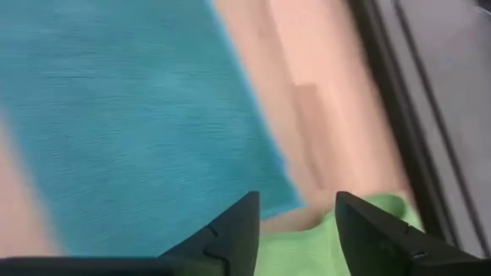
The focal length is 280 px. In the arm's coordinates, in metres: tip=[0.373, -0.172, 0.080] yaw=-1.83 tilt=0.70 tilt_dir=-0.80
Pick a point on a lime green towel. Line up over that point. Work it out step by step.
Lime green towel: at (296, 262)
Going straight down, the gripper lands at: (233, 207)
Offset right in the image ~ 0.038 m
Offset up in the image ~ -0.035 m
Image right, in the arm's axes = (cos(yaw), sin(yaw)) = (cos(-1.83), sin(-1.83)) = (-0.256, -0.967)
Image up, in the arm's axes = (-sin(yaw), cos(yaw)) = (0.967, -0.256)
Move = offset right * image right + offset up * image up = 0.038 * (-0.256, -0.967) + (-0.035) * (0.967, -0.256) = (-0.044, -0.028) m
Target = tip + move = (0.373, -0.172) + (-0.044, -0.028) = (0.329, -0.200) m
Distance to move = sqrt((-0.044)**2 + (-0.028)**2) = 0.052 m
Lined up before moving (within 0.02 m)? 0.052 >= 0.02, so no
